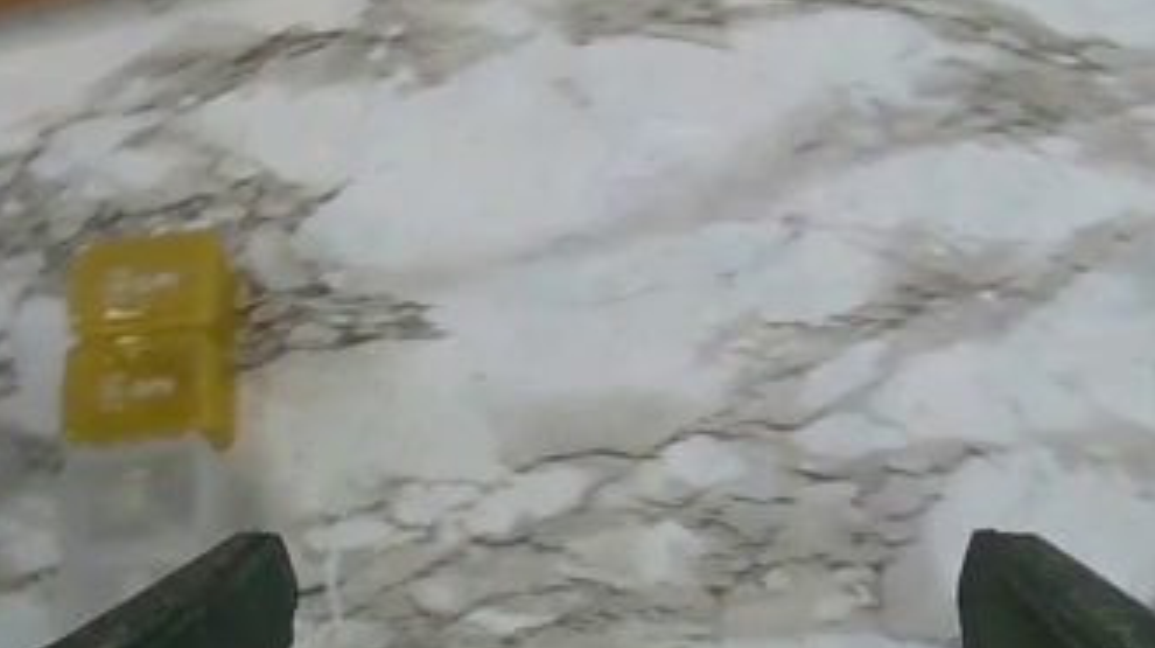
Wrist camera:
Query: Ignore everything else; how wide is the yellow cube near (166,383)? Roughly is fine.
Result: approx. 0.03 metres
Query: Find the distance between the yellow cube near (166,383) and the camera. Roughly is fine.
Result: approx. 0.36 metres
